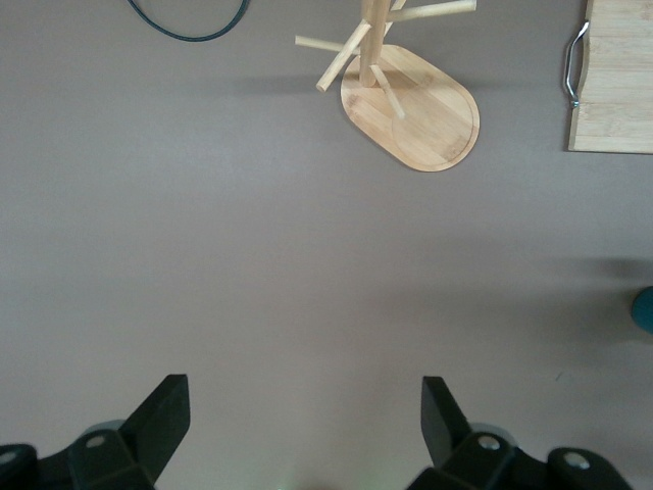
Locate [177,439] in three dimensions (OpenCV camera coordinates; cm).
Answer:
(-5.4, 6.7, 13.9)

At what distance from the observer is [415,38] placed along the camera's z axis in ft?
1.894

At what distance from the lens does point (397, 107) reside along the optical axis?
0.459 metres

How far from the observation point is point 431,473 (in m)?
0.086

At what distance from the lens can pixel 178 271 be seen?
652mm

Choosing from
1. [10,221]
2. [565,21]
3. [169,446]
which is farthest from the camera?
[10,221]

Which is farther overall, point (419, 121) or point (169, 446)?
point (419, 121)

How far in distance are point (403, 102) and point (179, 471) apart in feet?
2.424

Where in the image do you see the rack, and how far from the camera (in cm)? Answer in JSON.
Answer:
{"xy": [413, 102], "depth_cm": 58.3}

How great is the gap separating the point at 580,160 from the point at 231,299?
585 mm

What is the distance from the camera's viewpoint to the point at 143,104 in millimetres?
614

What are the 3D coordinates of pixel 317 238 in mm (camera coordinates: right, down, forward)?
(-19, -18, 631)

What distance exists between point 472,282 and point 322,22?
17.99 inches

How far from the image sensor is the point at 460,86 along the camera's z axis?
576mm

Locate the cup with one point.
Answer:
(643, 309)

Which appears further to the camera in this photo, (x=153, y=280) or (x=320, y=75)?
(x=153, y=280)

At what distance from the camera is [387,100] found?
0.585 meters

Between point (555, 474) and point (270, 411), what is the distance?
64.9 centimetres

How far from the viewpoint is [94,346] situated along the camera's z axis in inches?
26.84
